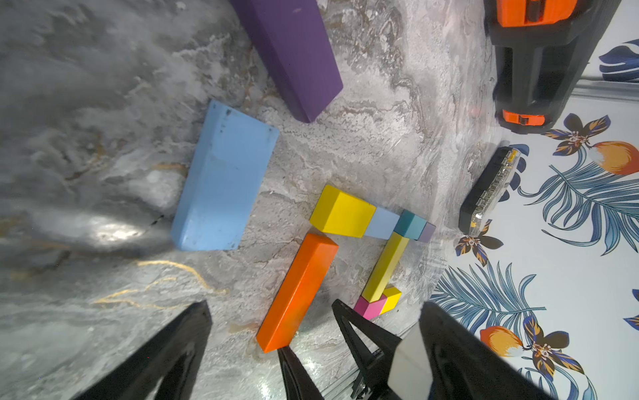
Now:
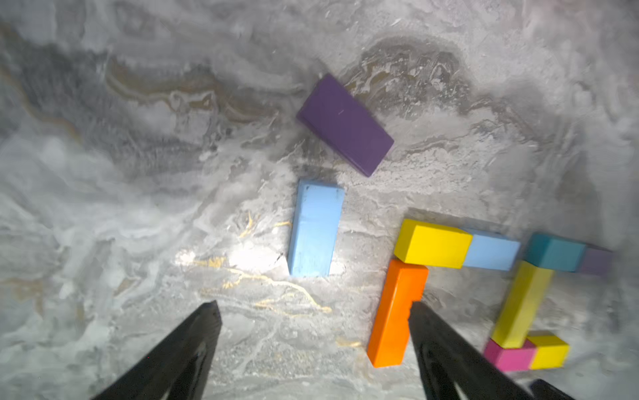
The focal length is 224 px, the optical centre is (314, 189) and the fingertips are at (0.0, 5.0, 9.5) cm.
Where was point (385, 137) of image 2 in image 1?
[337, 75]
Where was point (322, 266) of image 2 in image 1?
[233, 235]
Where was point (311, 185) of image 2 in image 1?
[234, 110]
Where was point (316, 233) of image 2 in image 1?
[233, 187]
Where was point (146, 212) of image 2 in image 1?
out of view
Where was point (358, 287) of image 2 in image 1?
[265, 261]
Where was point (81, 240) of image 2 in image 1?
out of view
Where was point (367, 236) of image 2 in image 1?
[287, 200]
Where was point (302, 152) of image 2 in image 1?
[222, 55]
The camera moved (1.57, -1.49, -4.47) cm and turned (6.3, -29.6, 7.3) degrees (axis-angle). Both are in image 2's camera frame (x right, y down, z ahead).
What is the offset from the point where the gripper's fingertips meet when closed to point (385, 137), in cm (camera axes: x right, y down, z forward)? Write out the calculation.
Same point in image 1: (337, 75)
Lens distortion: small
Corrected for the turn = (337, 75) rotated by (-6.3, 29.6, -7.3) degrees = (451, 76)
Parallax in x = 451 - 385 = 66 px
Pixels from centre = 451 - 314 = 137 px
Depth = (focal length * move right - pixels from centre * move ahead) / parallax = (224 * 1.57 - 137 * (-4.47)) / 66 = (351.68 - (-612.39)) / 66 = 964.07 / 66 = 14.6 cm
Right of the camera: about 4.6 cm
Down from the camera: about -3.2 cm
From the fingertips = (right, down, depth) - fingertips = (4.6, -3.2, 14.6) - (0.0, 5.0, 9.5) = (4.6, -8.2, 5.1) cm
Between the fingers? no
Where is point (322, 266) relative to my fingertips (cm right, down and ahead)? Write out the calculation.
Same point in image 1: (233, 235)
Lens distortion: small
Corrected for the turn = (233, 235) rotated by (-6.3, 29.6, -7.3) degrees = (360, 262)
Parallax in x = 360 - 322 = 38 px
Pixels from centre = 360 - 314 = 46 px
Depth = (focal length * move right - pixels from centre * move ahead) / parallax = (224 * 1.57 - 46 * (-4.47)) / 38 = (351.68 - (-205.62)) / 38 = 557.3 / 38 = 14.7 cm
Right of the camera: about 0.6 cm
Down from the camera: about 4.7 cm
From the fingertips = (right, down, depth) - fingertips = (0.6, 4.7, 14.7) - (0.0, 5.0, 9.5) = (0.6, -0.3, 5.2) cm
Between the fingers? no
